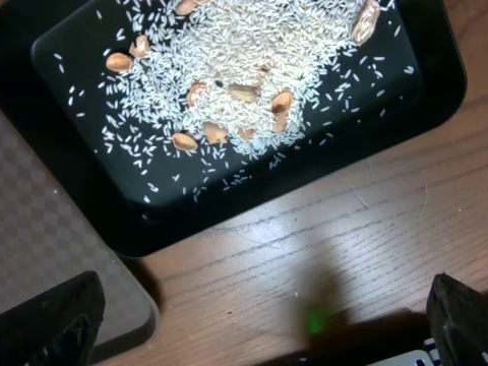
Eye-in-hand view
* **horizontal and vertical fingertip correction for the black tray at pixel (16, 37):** left by 6.7 inches, up by 2.7 inches
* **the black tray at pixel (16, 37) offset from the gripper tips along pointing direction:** 6.8 inches
